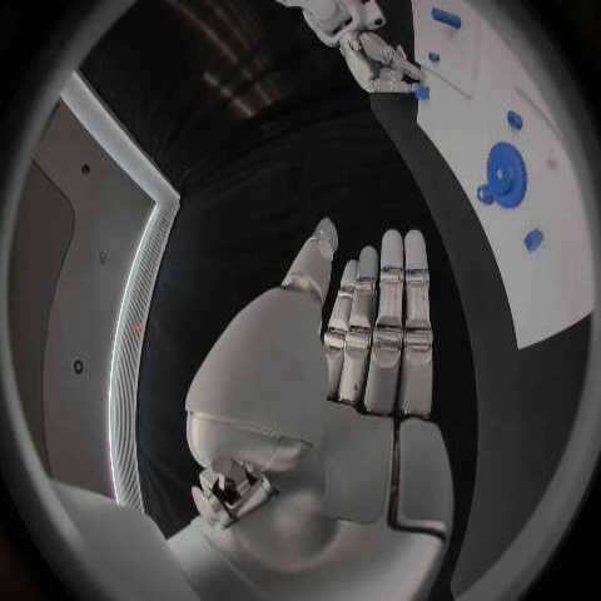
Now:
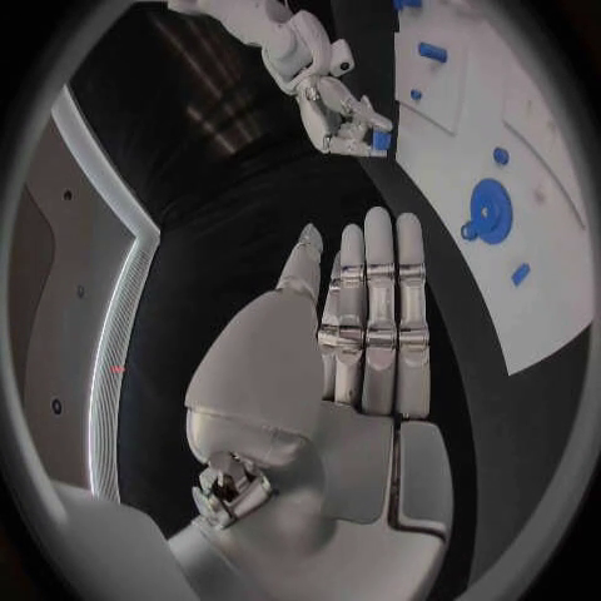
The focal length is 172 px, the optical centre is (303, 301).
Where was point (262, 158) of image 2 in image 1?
[282, 121]
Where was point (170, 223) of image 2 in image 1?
[190, 187]
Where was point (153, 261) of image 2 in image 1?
[173, 225]
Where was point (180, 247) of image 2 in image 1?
[200, 210]
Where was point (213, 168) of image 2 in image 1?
[232, 132]
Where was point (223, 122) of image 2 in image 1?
[241, 86]
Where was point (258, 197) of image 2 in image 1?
[278, 159]
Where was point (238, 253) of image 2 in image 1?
[258, 213]
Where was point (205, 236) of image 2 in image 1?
[225, 198]
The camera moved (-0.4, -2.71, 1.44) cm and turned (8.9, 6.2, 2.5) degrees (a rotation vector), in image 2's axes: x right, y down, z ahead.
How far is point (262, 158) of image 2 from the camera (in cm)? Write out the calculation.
In image 1: (282, 121)
Lens distortion: too large to triangulate
Depth by eye ≈ 122.4 cm
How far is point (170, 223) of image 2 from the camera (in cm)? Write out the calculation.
In image 1: (190, 187)
Lens distortion: too large to triangulate
Depth by eye ≈ 131.0 cm
